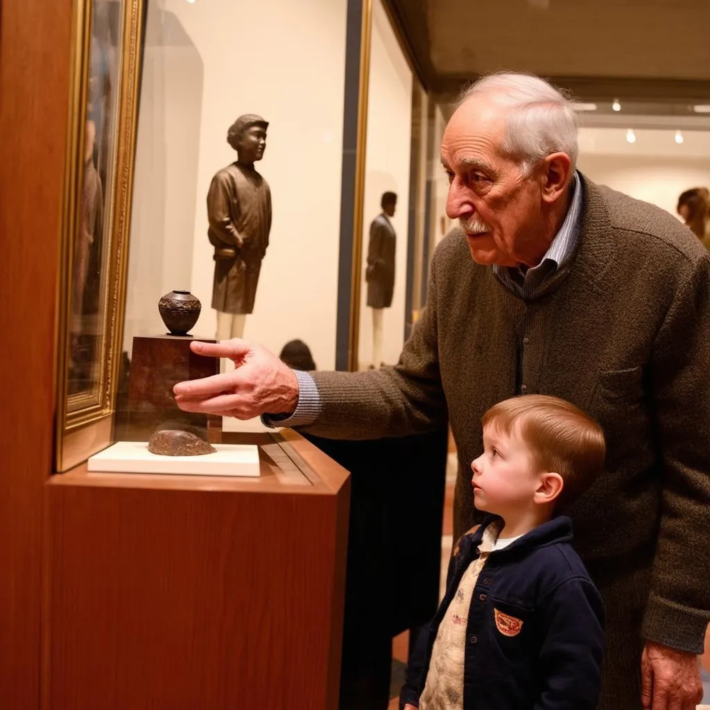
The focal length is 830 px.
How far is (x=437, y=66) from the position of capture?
3.37m

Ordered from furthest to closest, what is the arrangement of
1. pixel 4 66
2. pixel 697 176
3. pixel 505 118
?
pixel 697 176 → pixel 505 118 → pixel 4 66

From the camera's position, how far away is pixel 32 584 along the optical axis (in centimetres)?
132

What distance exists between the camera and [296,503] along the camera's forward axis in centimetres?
132

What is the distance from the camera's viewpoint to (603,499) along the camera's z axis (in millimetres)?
1662

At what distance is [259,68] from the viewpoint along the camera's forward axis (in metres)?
3.10

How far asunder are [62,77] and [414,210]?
9.60 ft

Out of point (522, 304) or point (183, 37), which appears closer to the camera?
point (522, 304)

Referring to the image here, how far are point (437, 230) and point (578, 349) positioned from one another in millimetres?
2413

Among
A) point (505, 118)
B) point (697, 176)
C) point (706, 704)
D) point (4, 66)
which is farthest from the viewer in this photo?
point (697, 176)

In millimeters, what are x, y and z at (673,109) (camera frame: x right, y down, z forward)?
(1186, -915, 3096)

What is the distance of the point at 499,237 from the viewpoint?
62.7 inches

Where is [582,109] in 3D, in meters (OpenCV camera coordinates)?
(0.85, -0.92, 3.11)

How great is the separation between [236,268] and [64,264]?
1524 mm

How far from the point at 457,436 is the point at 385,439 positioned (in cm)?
37

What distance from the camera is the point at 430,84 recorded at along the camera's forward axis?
137 inches

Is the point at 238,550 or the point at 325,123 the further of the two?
the point at 325,123

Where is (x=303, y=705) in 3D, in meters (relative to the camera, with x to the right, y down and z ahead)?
(-0.08, 0.57, 1.34)

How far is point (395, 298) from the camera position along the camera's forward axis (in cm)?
419

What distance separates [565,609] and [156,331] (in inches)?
34.4

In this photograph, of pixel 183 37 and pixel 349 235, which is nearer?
pixel 183 37

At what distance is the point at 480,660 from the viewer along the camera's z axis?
1382 mm

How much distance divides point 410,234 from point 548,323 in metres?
2.60
